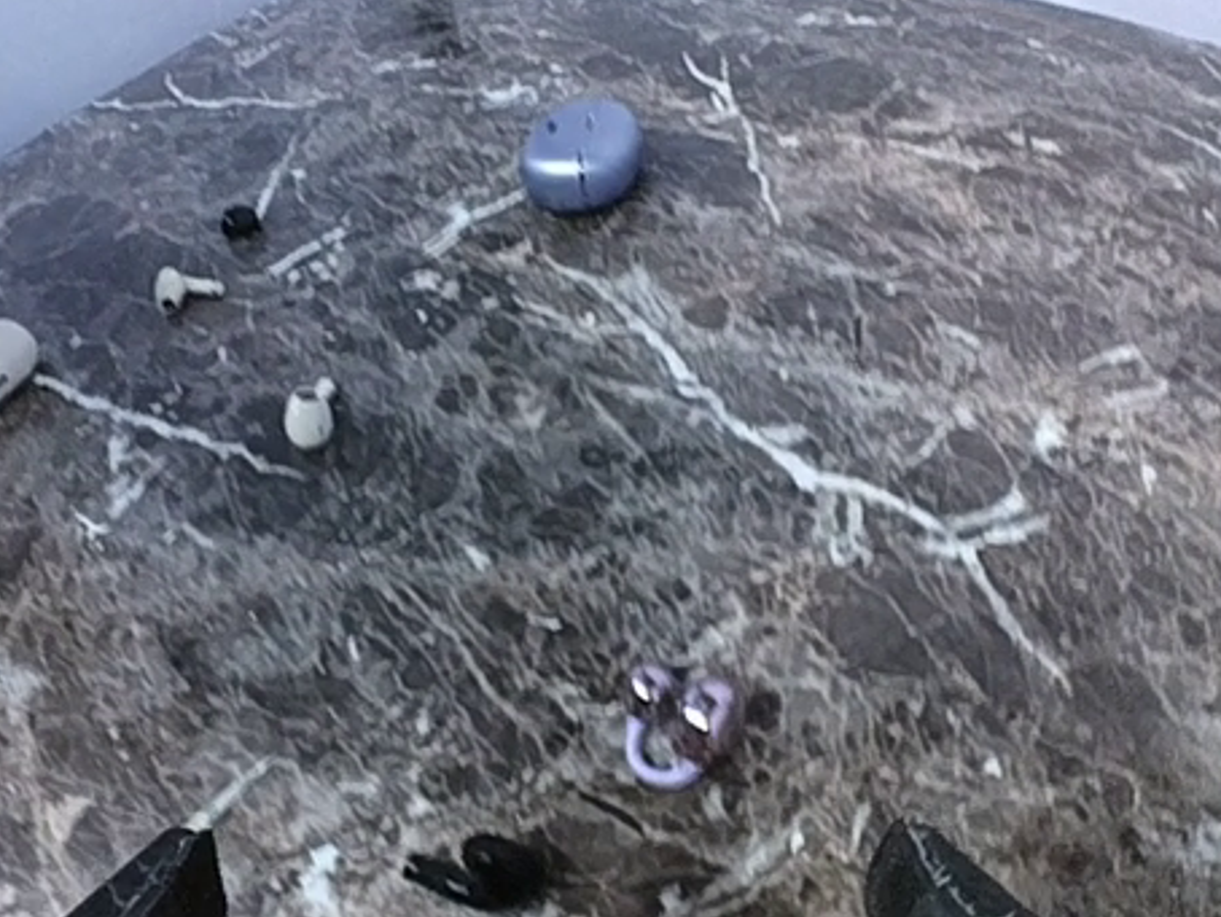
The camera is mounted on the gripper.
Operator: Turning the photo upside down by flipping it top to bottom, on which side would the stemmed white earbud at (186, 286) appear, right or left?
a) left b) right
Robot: a) left
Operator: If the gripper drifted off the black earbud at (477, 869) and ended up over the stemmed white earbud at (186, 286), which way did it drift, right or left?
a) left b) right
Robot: a) left
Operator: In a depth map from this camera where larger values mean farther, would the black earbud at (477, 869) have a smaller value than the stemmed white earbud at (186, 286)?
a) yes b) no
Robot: a) yes
